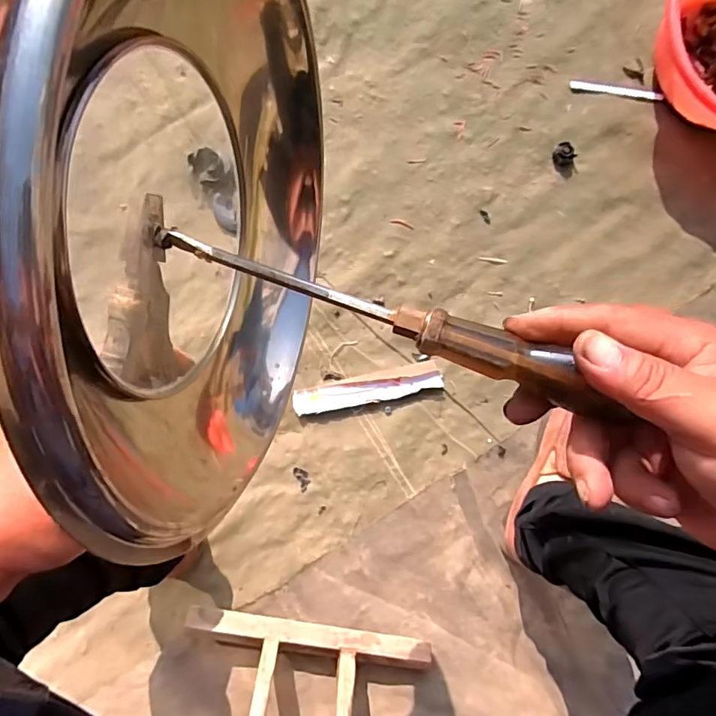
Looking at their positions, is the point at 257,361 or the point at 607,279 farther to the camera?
the point at 607,279

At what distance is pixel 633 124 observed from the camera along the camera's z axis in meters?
0.701

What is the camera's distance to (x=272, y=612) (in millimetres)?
678

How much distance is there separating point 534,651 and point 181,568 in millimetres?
497

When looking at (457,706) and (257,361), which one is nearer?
(257,361)

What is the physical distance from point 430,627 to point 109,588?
1.371ft

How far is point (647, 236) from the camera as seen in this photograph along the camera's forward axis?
709mm

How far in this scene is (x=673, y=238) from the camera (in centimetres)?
71.5

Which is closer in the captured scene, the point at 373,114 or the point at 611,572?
the point at 611,572

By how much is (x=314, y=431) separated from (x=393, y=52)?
54.1cm

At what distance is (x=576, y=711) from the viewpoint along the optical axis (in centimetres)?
69.3

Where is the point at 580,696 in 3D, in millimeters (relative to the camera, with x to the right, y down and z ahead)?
(307, 466, 694)

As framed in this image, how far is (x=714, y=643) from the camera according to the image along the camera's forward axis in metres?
0.338

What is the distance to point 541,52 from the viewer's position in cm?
71.3

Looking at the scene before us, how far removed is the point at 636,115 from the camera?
0.705m

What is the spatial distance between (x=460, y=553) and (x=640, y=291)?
436 mm

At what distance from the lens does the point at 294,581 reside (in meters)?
0.681

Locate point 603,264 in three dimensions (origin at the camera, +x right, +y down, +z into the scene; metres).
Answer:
(0.344, -0.131, 0.706)

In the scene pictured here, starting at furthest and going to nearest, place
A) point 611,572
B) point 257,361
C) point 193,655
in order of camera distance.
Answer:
point 193,655, point 611,572, point 257,361

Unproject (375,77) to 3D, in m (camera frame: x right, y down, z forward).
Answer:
(0.025, -0.390, 0.701)

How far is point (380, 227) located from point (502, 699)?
668mm

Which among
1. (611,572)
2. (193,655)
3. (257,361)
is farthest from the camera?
(193,655)

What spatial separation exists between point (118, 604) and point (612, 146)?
93.3 cm
